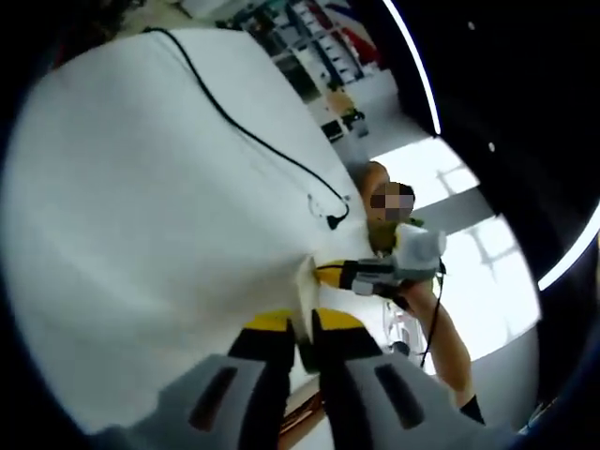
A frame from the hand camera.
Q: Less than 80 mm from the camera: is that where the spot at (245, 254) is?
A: no
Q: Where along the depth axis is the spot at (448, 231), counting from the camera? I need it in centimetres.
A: I'd say 229.6 cm.
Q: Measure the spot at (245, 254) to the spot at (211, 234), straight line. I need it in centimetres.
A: Approximately 4.5 cm.
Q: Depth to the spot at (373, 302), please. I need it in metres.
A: About 0.636 m.
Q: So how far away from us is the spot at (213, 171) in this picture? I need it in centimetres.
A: I'd say 19.1 cm.
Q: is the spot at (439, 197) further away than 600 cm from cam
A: no
